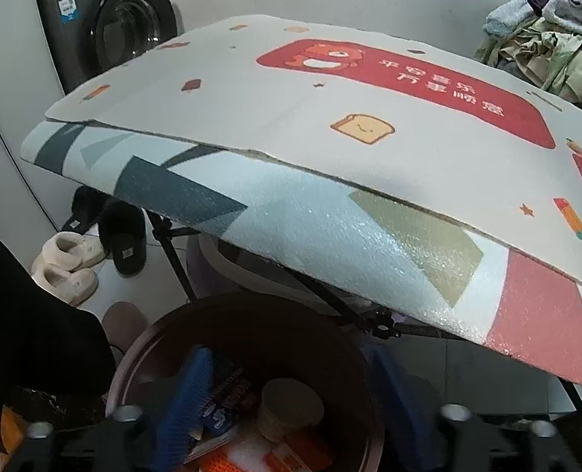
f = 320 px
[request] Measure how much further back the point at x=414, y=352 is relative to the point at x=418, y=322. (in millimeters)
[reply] The point at x=414, y=352 is 469mm farther back.
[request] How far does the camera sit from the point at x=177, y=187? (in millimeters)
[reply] I'd say 207mm.
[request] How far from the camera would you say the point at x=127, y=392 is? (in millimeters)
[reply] Around 256mm.
